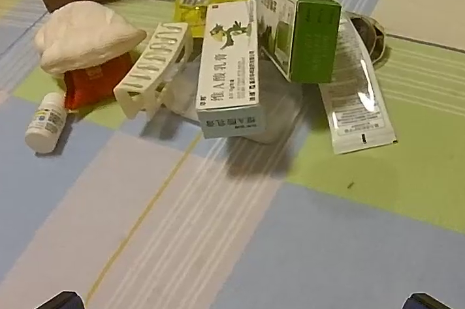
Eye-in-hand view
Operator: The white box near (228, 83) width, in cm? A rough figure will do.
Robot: Somewhere near 4 cm.
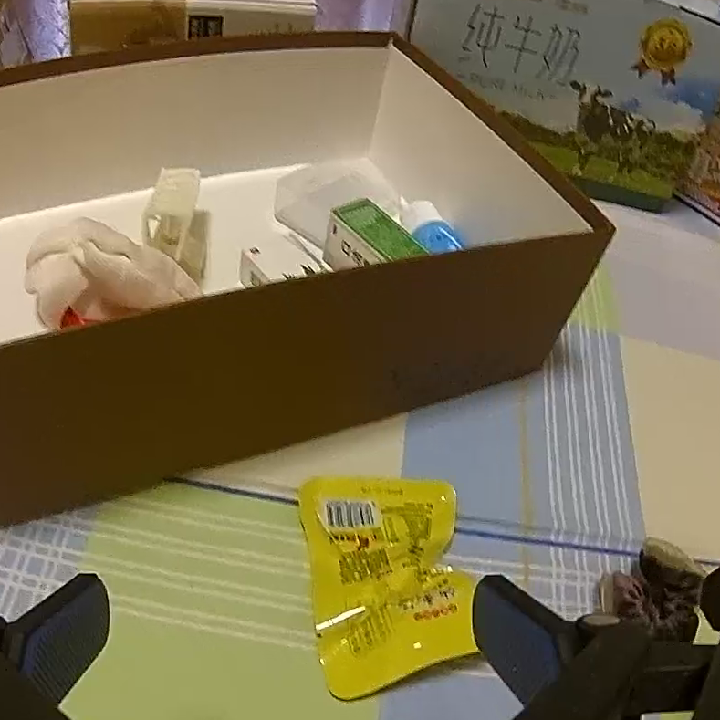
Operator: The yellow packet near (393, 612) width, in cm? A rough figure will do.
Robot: Somewhere near 7 cm.
